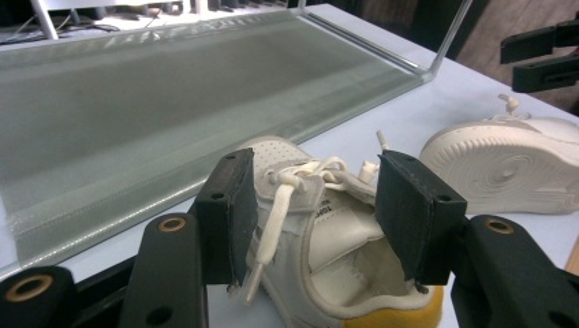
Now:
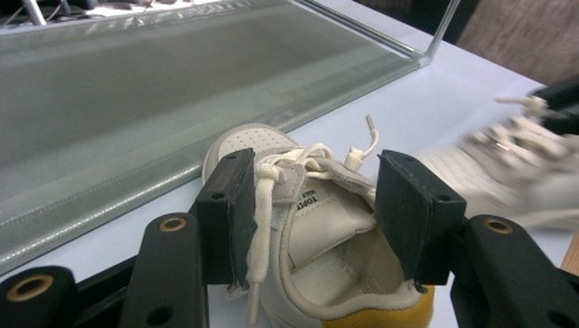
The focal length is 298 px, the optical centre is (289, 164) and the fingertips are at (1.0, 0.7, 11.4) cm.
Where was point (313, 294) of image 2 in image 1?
[329, 296]
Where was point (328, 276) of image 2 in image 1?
[340, 282]
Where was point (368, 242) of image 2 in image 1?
[378, 249]
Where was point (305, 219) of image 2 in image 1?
[321, 227]
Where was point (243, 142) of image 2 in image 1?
[260, 154]
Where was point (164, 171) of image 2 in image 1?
[182, 180]
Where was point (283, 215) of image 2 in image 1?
[303, 222]
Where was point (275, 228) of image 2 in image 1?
[295, 234]
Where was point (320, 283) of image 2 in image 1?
[334, 287]
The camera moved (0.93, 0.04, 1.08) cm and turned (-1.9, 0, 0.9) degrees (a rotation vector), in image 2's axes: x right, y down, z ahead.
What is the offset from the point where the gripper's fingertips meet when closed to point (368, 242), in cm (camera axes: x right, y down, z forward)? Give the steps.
Match in image 1: (378, 249)
Lens distortion: small, but the point shifts too little to triangulate reliably
Depth ~ 13.7 cm
Right of the camera = (x - centre x) * depth / focal length = (368 - 289) * 13.7 / 298 = 3.6 cm
Down from the camera = (y - centre y) * depth / focal length = (242 - 164) * 13.7 / 298 = 3.6 cm
From the fingertips = (right, down, depth) - fingertips = (3.6, 3.6, 13.7) - (1.0, 0.7, 11.4) = (2.6, 2.9, 2.3) cm
Between the fingers? no
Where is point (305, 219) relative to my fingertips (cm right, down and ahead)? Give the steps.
Match in image 1: (321, 227)
Lens distortion: small
Corrected for the turn = (321, 227) rotated by (1.9, 0, -0.9) degrees = (322, 216)
Parallax in x = 322 - 305 = 17 px
Pixels from centre = 322 - 289 = 33 px
Depth = (focal length * move right - pixels from centre * move ahead) / parallax = (298 * 0.93 - 33 * 1.08) / 17 = (277.14 - 35.64) / 17 = 241.5 / 17 = 14.2 cm
Right of the camera = (x - centre x) * depth / focal length = (305 - 289) * 14.2 / 298 = 0.8 cm
Down from the camera = (y - centre y) * depth / focal length = (219 - 164) * 14.2 / 298 = 2.6 cm
From the fingertips = (right, down, depth) - fingertips = (0.8, 2.6, 14.2) - (1.0, 0.7, 11.4) = (-0.2, 1.9, 2.8) cm
Between the fingers? no
